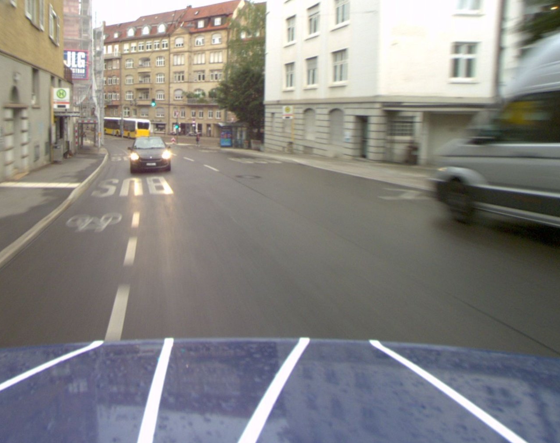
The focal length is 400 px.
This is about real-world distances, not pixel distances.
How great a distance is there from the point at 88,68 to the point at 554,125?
108 feet

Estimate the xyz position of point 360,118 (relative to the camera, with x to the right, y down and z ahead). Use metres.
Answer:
(4.13, -5.68, 23.32)

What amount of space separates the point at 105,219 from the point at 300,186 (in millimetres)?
6384

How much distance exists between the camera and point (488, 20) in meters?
22.1

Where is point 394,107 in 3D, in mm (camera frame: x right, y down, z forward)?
(5188, -5520, 20697)

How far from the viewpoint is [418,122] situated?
22171 millimetres

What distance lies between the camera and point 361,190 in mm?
12446

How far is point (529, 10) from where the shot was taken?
2878 centimetres

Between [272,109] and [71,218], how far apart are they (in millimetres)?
27741

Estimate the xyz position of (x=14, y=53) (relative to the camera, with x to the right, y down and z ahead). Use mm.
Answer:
(-8108, -5019, 10113)

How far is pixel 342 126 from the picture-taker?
81.4ft

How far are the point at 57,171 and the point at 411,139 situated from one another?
56.5 feet

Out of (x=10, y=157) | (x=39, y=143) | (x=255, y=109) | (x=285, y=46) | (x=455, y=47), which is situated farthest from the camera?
(x=255, y=109)

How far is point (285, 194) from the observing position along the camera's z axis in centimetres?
1084

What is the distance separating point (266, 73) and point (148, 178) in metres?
22.7

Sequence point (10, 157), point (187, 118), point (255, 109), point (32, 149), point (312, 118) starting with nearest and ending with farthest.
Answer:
point (10, 157), point (32, 149), point (312, 118), point (255, 109), point (187, 118)

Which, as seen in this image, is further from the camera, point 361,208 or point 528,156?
point 361,208

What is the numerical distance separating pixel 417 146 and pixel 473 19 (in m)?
6.93

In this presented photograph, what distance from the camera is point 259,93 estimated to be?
3934 cm

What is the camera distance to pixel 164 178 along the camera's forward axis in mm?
14072

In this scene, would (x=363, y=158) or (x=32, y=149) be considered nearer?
(x=32, y=149)

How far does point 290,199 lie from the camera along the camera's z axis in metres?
9.99
